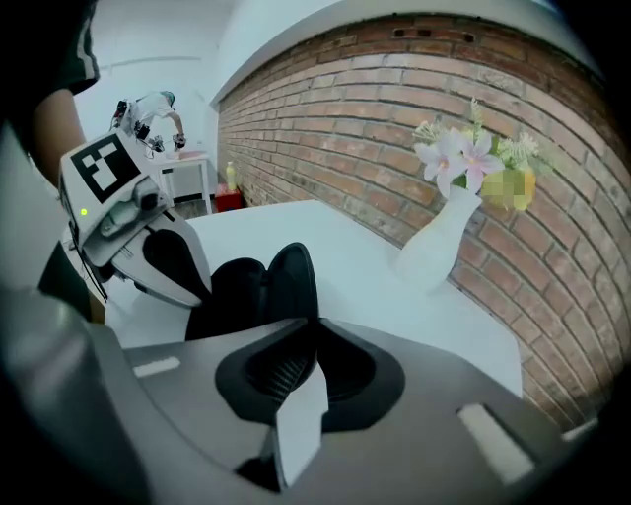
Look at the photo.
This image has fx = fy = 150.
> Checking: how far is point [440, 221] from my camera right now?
21.1cm
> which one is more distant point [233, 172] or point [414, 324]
point [233, 172]
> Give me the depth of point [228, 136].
123.1cm
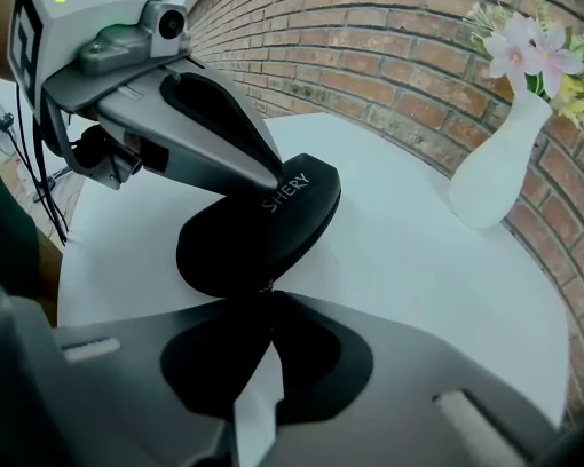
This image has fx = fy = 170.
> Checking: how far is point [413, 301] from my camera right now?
13.8cm
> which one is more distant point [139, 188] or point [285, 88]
point [285, 88]
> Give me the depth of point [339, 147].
29.8cm
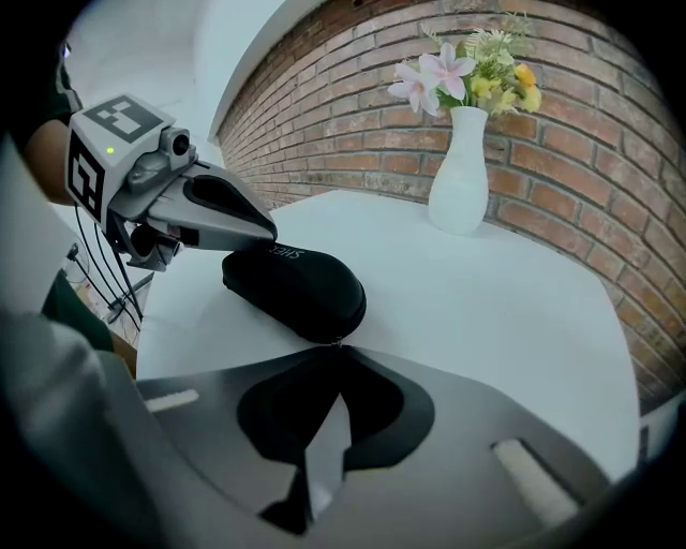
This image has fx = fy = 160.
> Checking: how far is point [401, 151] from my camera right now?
35.1cm
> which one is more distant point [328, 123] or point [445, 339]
point [328, 123]
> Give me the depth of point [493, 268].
17.4cm
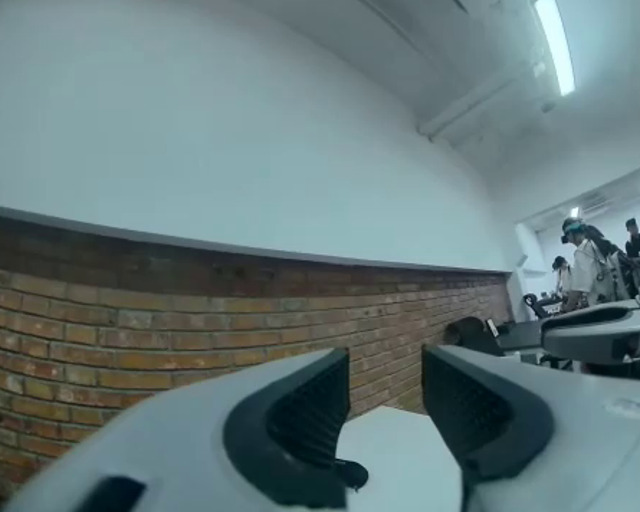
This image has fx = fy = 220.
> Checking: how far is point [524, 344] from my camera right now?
107.2cm
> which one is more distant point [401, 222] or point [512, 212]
point [512, 212]
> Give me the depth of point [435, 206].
142.2cm
